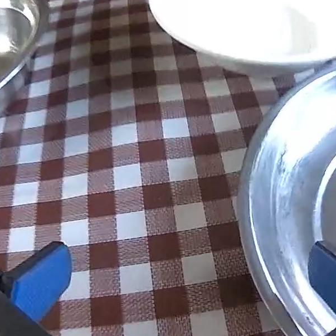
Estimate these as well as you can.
The photo places the white bowl near (264,7) at a depth of 11.5 in.
Looking at the point at (129,39) and the point at (128,335), what sits nearer the lens is the point at (128,335).
From the point at (184,301) to the white bowl near (264,7) it is 8.7 in.
Of the two, the point at (18,117) and the point at (184,301), the one nearest the camera is the point at (184,301).
The distance from the camera to the point at (271,5) is 11.5 in.
distance from the point at (271,5) to the point at (129,39) is roughly 4.4 in
